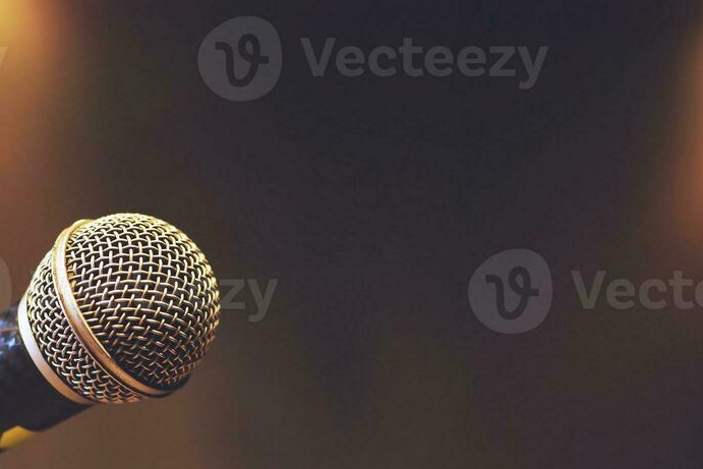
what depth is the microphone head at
0.334 metres
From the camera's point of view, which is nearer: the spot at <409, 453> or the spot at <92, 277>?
the spot at <92, 277>
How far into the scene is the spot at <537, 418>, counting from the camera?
0.539 metres
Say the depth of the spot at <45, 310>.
0.340 metres
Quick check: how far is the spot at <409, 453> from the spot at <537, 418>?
0.054 metres
